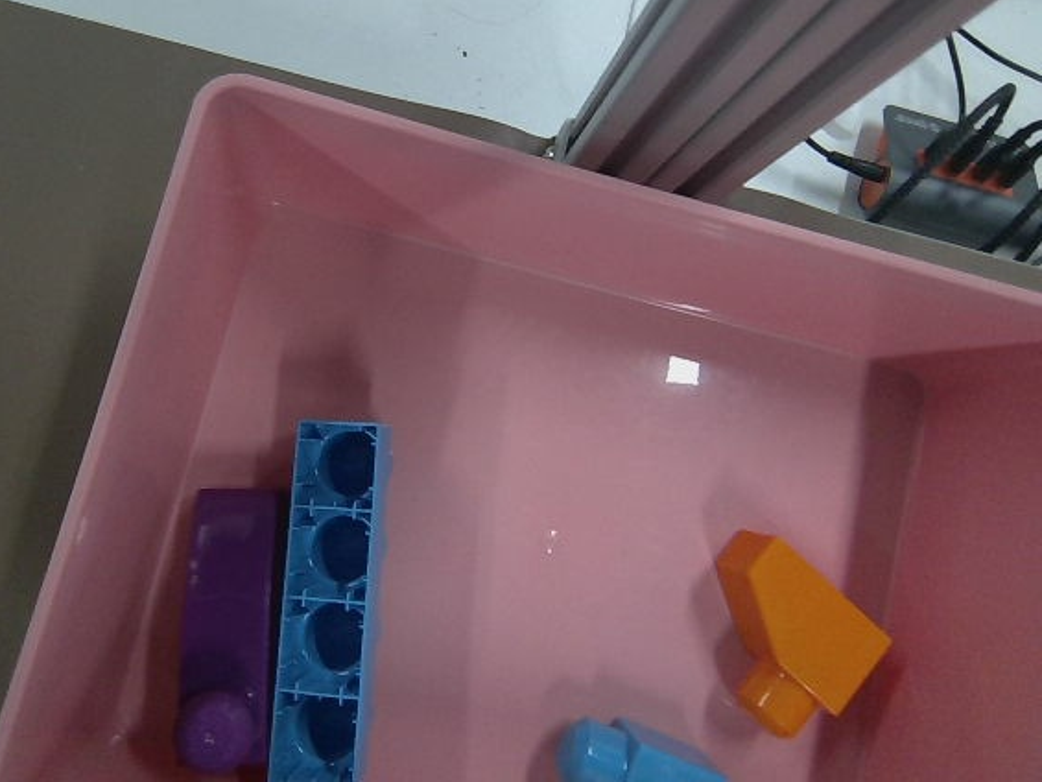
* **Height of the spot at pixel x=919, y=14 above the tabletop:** 0.186 m
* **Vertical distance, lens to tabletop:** 0.361 m
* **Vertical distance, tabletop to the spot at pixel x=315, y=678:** 0.039 m
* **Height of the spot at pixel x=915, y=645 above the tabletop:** 0.021 m
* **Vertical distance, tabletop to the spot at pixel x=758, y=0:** 0.173 m
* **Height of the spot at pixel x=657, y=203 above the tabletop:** 0.101 m
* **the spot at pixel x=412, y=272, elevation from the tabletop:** 0.000 m
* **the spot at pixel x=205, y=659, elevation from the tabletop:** 0.038 m
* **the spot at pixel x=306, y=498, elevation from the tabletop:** 0.033 m
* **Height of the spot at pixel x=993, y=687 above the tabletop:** 0.064 m
